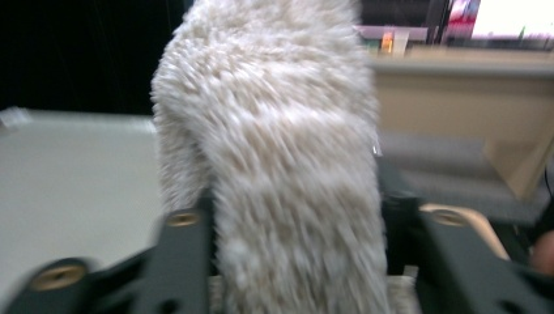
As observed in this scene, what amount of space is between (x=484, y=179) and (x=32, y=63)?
2433mm

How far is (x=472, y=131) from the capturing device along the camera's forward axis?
145.7 cm

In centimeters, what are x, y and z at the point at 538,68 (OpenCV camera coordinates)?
(118.0, -39.5, 127.0)

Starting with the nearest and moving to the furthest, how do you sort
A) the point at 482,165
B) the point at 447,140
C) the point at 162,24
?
the point at 162,24, the point at 482,165, the point at 447,140

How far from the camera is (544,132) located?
1.383 m

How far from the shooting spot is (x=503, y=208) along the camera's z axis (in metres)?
1.491

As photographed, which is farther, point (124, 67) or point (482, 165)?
point (482, 165)

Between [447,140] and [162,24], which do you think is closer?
[162,24]

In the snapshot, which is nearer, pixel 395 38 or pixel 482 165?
pixel 395 38

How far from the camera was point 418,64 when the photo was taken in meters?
1.377

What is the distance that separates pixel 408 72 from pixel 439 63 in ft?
0.459

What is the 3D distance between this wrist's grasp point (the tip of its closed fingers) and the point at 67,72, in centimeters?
157.6

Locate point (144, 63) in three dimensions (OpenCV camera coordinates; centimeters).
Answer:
(-65.6, -46.3, 140.5)

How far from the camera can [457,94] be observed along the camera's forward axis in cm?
139.8

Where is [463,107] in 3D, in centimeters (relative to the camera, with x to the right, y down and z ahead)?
(93.8, -24.5, 141.6)

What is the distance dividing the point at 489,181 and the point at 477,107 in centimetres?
58.3

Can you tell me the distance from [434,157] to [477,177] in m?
0.290

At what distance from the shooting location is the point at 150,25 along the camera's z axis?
4.326 ft

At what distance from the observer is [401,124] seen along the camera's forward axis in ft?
5.011

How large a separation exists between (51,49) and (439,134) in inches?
74.82

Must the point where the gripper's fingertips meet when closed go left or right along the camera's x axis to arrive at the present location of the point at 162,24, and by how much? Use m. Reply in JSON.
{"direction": "left", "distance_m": 0.539}

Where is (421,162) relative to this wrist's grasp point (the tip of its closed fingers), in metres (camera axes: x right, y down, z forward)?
(0.974, 0.036, 1.807)

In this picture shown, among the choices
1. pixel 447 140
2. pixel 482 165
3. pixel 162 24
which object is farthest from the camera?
pixel 447 140

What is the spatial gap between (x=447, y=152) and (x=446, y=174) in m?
0.334

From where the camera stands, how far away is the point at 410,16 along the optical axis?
164.1 cm

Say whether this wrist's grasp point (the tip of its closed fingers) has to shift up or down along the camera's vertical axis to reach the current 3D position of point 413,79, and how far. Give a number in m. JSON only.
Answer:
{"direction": "up", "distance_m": 0.394}

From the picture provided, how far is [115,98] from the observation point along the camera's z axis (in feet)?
4.763
